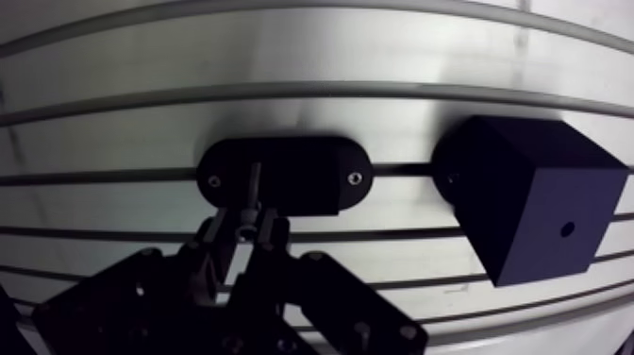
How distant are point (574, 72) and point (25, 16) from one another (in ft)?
1.172

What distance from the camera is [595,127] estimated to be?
0.204 m

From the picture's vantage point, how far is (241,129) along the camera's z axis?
0.203 meters

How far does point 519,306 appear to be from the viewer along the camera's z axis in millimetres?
301

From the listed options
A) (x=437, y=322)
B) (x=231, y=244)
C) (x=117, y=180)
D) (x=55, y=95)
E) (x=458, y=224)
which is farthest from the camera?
(x=437, y=322)

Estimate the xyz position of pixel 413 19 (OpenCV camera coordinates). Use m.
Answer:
(0.054, -0.090, 0.173)

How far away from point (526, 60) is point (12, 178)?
0.382 meters

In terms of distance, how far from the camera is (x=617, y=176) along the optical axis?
0.143 m

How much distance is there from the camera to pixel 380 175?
0.225 metres

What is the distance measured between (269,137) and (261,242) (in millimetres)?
80

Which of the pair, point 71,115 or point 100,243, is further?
point 100,243

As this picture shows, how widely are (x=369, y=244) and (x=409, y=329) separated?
0.154 m

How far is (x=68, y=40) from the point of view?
168mm

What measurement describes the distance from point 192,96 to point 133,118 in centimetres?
4.0

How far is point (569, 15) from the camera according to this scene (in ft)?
0.542

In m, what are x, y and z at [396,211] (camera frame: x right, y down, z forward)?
(0.055, 0.016, 0.234)

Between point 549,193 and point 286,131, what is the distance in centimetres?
14.5

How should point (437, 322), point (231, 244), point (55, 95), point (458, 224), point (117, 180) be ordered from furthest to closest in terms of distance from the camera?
1. point (437, 322)
2. point (458, 224)
3. point (117, 180)
4. point (55, 95)
5. point (231, 244)

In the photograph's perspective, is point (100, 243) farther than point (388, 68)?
Yes

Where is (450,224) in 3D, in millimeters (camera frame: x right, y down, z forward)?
(96, 26, 241)

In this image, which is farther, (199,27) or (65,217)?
(65,217)

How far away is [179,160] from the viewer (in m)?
0.211

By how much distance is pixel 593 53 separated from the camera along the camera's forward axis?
6.93 inches
